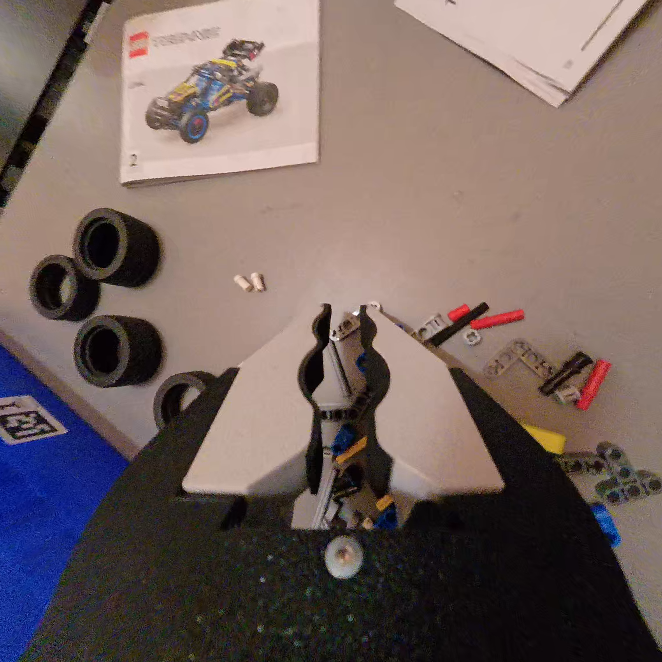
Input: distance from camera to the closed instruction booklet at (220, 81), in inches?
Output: roughly 7.8 in
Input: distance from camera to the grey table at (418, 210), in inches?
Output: roughly 6.4 in
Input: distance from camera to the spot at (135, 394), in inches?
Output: roughly 8.2 in
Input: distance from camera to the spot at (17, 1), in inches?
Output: roughly 10.0 in
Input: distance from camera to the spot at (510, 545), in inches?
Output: roughly 2.1 in
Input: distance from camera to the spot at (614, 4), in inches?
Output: roughly 5.1 in
